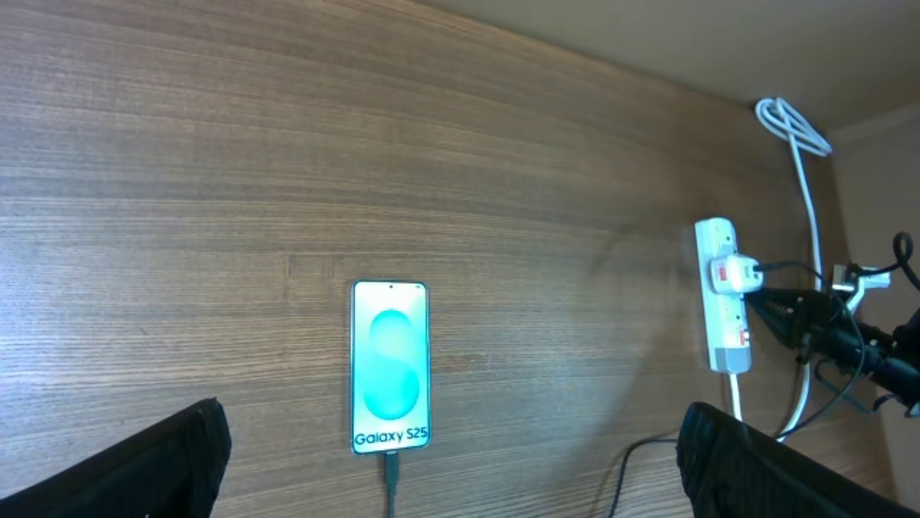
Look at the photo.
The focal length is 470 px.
Tell me the distance from the viewpoint to the phone. Answer in a sentence.
Answer:
The distance between the lens and the phone is 41 centimetres.
Check whether the phone lies right of the TCP.
Answer:
No
